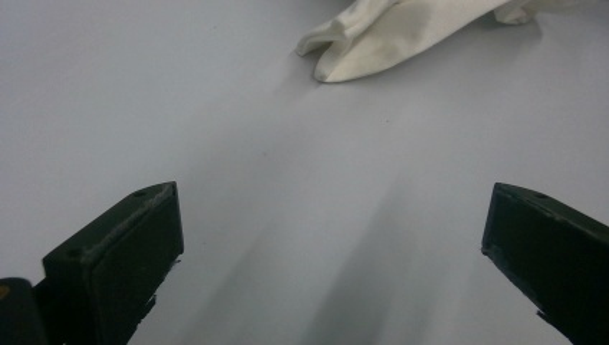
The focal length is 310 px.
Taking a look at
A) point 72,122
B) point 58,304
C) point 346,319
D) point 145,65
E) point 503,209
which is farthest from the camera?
point 145,65

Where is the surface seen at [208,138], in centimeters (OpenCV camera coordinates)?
(-4.9, -1.7, 15.8)

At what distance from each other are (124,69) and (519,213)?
7.72 inches

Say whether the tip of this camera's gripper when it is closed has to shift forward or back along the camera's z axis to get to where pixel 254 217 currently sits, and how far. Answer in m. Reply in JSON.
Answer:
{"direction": "forward", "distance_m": 0.026}

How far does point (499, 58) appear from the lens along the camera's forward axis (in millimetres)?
225

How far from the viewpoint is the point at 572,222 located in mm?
66

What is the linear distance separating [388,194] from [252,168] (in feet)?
0.224

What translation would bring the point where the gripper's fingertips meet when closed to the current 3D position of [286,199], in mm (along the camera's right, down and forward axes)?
(-18, 5, 33)

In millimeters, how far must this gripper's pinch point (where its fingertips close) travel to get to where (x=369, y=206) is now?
43

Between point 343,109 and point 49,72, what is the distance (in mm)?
162

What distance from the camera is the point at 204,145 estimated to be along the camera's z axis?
0.155 m

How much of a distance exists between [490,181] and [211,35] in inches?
7.37

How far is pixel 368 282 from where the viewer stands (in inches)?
5.14

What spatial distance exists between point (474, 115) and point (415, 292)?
0.119 meters

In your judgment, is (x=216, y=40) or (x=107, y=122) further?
(x=216, y=40)

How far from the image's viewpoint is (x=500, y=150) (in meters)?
0.179

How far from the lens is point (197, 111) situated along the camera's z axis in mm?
166

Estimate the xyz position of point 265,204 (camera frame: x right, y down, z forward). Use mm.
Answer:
(-18, 15, 143)

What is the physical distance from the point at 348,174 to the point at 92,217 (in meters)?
0.116

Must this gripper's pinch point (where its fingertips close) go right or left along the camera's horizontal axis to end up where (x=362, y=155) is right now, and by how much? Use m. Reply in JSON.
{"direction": "right", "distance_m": 0.021}

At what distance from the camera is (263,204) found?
0.469 feet

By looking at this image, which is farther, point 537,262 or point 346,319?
point 346,319

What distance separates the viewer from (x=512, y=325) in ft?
0.423

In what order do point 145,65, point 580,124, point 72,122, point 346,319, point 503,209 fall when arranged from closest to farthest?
point 503,209 → point 346,319 → point 72,122 → point 145,65 → point 580,124

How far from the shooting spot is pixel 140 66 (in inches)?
6.99

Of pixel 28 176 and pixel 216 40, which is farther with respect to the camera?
pixel 216 40

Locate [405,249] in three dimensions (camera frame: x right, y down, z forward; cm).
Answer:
(4.6, 3.4, 14.0)
